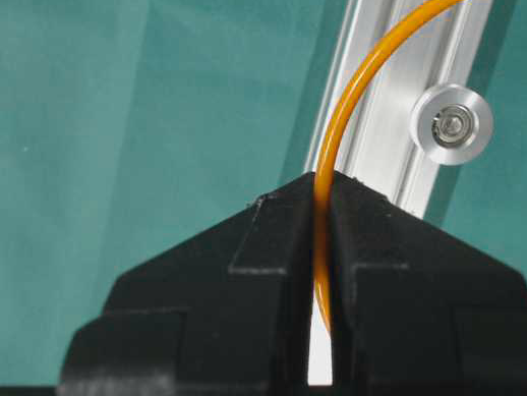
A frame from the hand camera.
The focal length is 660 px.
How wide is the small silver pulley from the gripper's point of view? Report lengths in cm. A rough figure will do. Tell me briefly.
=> I'd put it at 3 cm.
